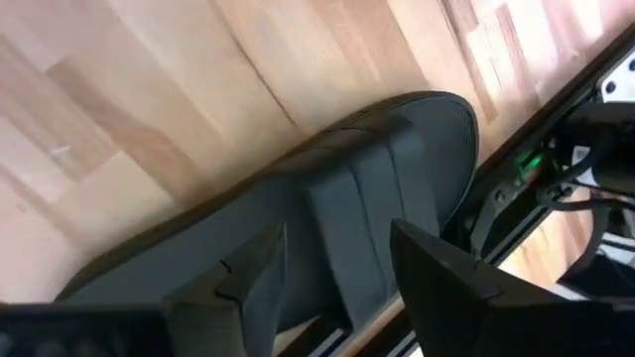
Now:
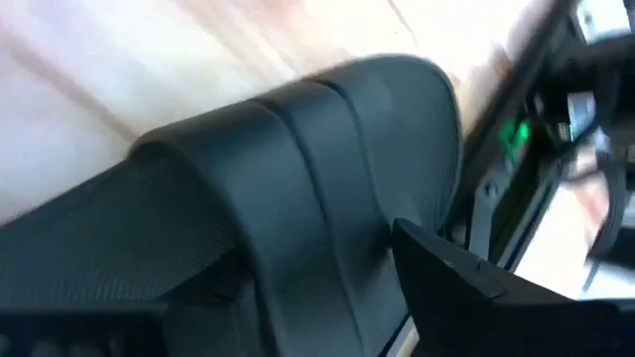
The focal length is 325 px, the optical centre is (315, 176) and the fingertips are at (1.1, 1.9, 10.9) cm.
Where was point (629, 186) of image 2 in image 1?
[612, 224]
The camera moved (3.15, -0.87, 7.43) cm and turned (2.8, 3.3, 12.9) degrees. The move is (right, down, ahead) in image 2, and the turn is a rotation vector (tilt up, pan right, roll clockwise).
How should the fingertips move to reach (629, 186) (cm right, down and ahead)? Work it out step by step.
Same point in image 1: (612, 224)
Lens distortion: small
Without the rotation = (612, 224) rotated by (-2.8, -3.3, -12.9) degrees = (585, 175)
Disparity in x = 585 - 629 = -44 px
Pixels from centre = 585 - 315 = 270 px
Depth = (focal length * move right - pixels from centre * move ahead) / disparity = (325 * 3.15 - 270 * 7.43) / (-44) = (1023.75 - 2006.1) / (-44) = -982.35 / (-44) = 22.3 cm
Right of the camera: about 21.9 cm
Down from the camera: about 0.8 cm
Offset = (right, down, depth) - fingertips = (21.9, 0.8, 22.3) - (1.1, 1.9, 10.9) = (20.8, -1.1, 11.4) cm
Between the fingers? no
